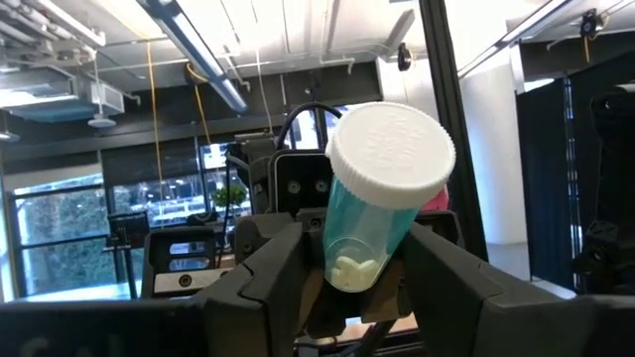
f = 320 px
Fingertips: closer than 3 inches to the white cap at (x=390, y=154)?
yes

